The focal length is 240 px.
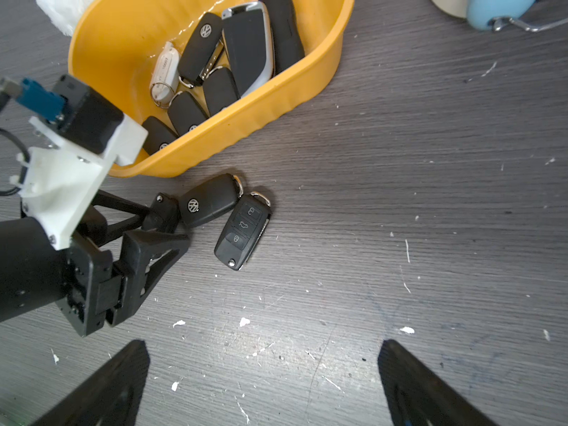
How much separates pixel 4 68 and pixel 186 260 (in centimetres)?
47.4

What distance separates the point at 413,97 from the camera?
19.4cm

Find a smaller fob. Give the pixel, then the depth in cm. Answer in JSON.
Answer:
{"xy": [163, 212], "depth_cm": 23.3}

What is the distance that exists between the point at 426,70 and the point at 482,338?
0.615ft

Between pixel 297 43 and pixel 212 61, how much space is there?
0.290ft

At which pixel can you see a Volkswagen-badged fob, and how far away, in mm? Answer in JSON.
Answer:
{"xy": [209, 201], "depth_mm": 224}

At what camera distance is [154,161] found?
0.598ft

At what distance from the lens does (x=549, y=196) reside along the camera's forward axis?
6.62 inches

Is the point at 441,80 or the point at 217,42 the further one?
the point at 217,42

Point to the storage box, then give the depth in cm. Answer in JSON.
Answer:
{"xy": [271, 107], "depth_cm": 18.8}

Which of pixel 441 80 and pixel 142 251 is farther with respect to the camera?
pixel 441 80

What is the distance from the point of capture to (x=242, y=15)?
20.5 centimetres

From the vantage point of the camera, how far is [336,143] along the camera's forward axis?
21.0cm

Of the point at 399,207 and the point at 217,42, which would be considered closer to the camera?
the point at 399,207

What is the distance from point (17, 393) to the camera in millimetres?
325

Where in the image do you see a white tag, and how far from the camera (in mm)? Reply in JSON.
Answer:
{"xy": [164, 74], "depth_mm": 242}

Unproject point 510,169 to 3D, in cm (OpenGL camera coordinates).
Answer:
(15.6, 2.8, -17.5)

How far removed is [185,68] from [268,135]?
10.4 centimetres

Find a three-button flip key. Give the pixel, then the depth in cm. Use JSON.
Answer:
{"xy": [242, 230], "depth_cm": 21.2}

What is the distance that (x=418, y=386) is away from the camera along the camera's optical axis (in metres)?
0.073

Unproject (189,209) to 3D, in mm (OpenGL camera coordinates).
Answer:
(-94, 3, -230)

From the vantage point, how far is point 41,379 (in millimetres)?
312
